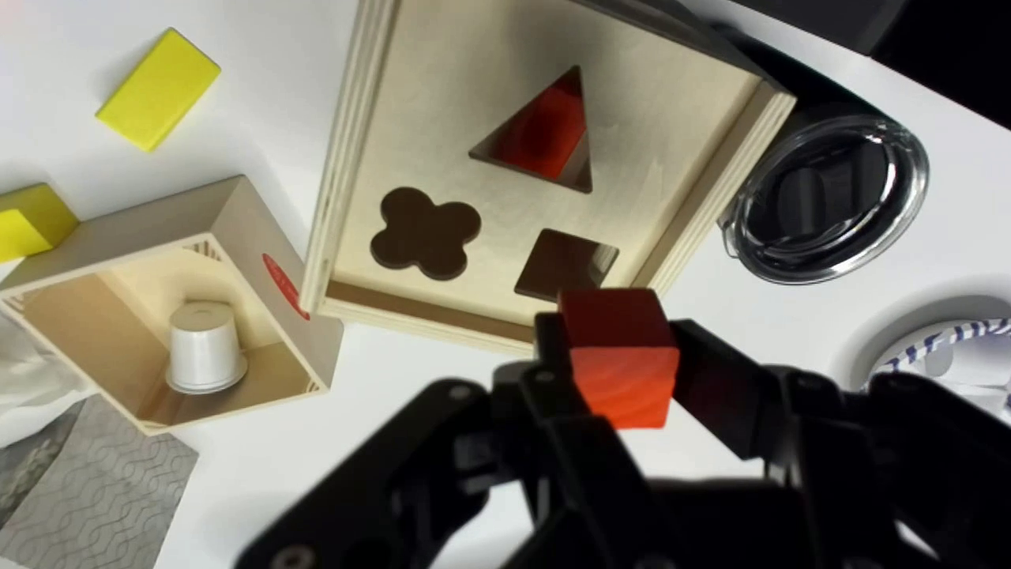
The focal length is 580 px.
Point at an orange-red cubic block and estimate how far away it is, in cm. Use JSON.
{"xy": [624, 387], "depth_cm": 15.7}
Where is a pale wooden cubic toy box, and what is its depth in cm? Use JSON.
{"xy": [509, 212], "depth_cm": 21.9}
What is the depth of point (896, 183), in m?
0.226
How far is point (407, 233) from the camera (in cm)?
22.1
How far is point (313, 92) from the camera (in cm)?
31.2
